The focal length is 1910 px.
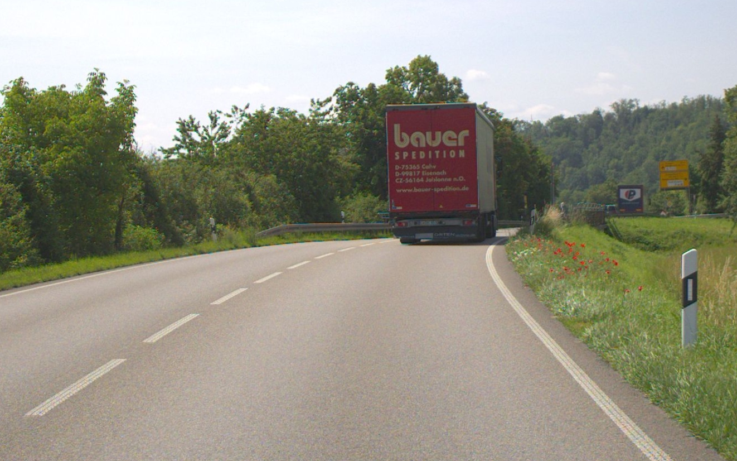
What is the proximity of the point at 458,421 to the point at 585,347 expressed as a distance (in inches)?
229

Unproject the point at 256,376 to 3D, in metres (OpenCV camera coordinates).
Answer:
(-0.88, 1.14, 15.03)

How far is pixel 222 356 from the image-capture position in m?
17.0

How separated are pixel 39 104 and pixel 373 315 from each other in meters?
33.2

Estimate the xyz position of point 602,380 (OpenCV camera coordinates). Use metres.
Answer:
(1.82, 1.16, 14.92)

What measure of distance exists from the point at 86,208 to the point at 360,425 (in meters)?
40.5

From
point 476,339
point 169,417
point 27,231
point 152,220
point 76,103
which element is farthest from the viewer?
point 152,220

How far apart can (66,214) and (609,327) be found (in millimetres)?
32217

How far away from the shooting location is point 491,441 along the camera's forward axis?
11.4 meters

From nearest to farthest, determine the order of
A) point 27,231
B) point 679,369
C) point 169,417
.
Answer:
point 169,417 < point 679,369 < point 27,231

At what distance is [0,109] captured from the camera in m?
53.9

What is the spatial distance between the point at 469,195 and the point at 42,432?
137 ft

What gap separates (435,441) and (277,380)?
12.2 feet

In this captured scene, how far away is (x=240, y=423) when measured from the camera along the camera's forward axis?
1215cm

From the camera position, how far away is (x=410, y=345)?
18146 millimetres

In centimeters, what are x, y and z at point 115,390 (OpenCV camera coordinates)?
(-188, 117, 1415)

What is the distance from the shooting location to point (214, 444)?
1109 cm

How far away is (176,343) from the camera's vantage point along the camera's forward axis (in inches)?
716

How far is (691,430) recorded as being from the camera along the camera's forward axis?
1189 cm

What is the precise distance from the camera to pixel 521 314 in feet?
72.9

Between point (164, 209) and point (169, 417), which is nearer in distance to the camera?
point (169, 417)

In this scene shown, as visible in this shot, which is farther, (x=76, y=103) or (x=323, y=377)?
(x=76, y=103)
